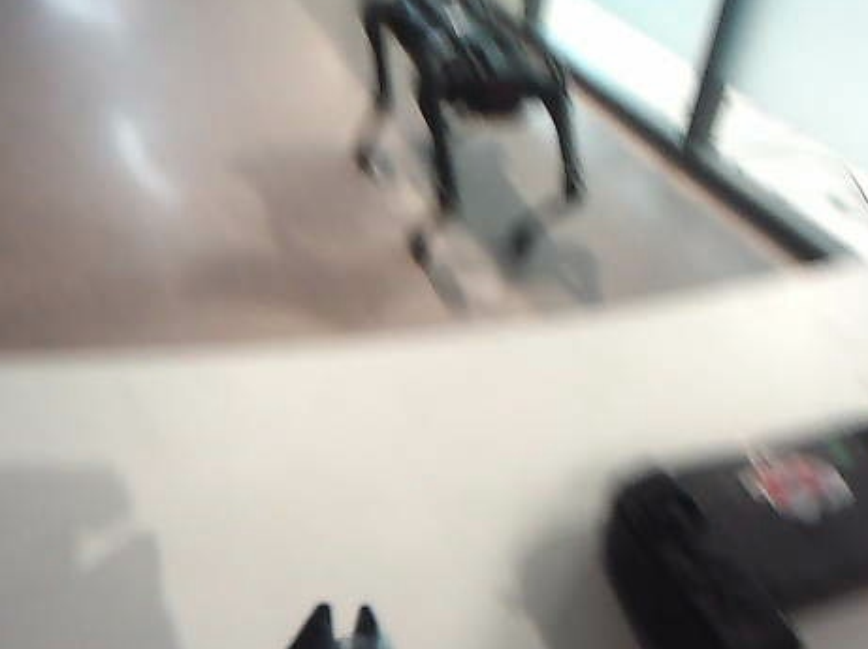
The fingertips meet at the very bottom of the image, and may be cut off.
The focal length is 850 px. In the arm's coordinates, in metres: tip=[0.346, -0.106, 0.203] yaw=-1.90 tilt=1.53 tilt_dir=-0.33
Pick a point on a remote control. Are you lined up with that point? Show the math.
Remote control: at (821, 548)
Where the gripper would land, going straight down: below the image
Offset right in the image ≈ 0.200 m
Offset up in the image ≈ 0.221 m
Image right, in the arm's axes = (cos(yaw), sin(yaw)) = (cos(-1.90), sin(-1.90)) = (-0.323, -0.946)
Image up, in the arm's axes = (-sin(yaw), cos(yaw)) = (0.946, -0.323)
Move = offset right × image right + offset up × image up = 0.200 × (-0.323, -0.946) + 0.221 × (0.946, -0.323) = (0.144, -0.261) m
Target = tip + move = (0.346, -0.106) + (0.144, -0.261) = (0.490, -0.367) m
Distance to move = √(0.144² + (-0.261)²) = 0.298 m
Lined up (within 0.02 m)? 0.298 ≥ 0.02, so no
